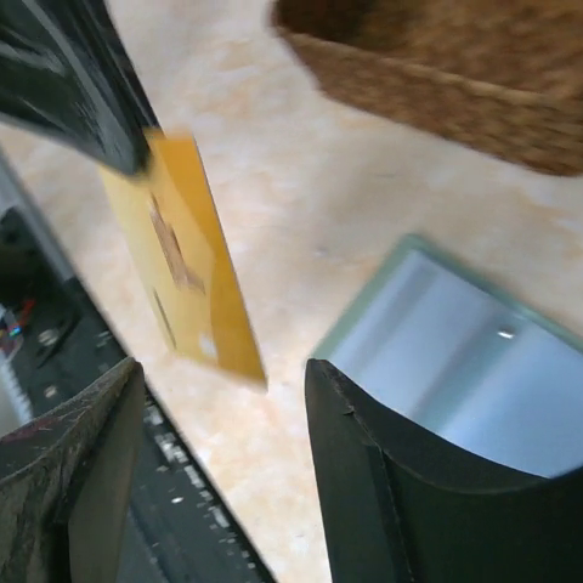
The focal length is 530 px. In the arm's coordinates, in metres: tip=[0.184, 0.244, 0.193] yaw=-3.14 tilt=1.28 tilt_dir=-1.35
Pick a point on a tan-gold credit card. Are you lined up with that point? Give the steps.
Tan-gold credit card: at (163, 205)
Going straight down, the gripper lands at: (419, 421)
Error right in the image: about -0.011 m
Error up in the image: about 0.047 m
Image right, in the arm's axes = (cos(yaw), sin(yaw)) = (cos(-3.14), sin(-3.14)) = (-1.000, -0.002)
Image up, in the arm's axes = (-sin(yaw), cos(yaw)) = (0.002, -1.000)
Move = error right * image right + error up * image up = -0.011 * (-1.000, -0.002) + 0.047 * (0.002, -1.000) = (0.011, -0.047) m
Target = tip + move = (0.184, 0.244) + (0.011, -0.047) = (0.195, 0.197) m
Length of the move = sqrt(0.011^2 + (-0.047)^2) = 0.048 m
Lined up (within 0.02 m)? 0.048 >= 0.02, so no
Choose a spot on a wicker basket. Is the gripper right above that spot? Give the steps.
Wicker basket: at (518, 75)
Going straight down, the gripper lands at: (419, 421)
Error right in the image: about 0.081 m
Error up in the image: about 0.186 m
Image right, in the arm's axes = (cos(yaw), sin(yaw)) = (cos(-3.14), sin(-3.14)) = (-1.000, -0.002)
Image up, in the arm's axes = (-sin(yaw), cos(yaw)) = (0.002, -1.000)
Move = error right * image right + error up * image up = 0.081 * (-1.000, -0.002) + 0.186 * (0.002, -1.000) = (-0.081, -0.186) m
Target = tip + move = (0.184, 0.244) + (-0.081, -0.186) = (0.103, 0.058) m
Length of the move = sqrt((-0.081)^2 + (-0.186)^2) = 0.203 m
Lined up (within 0.02 m)? 0.203 >= 0.02, so no
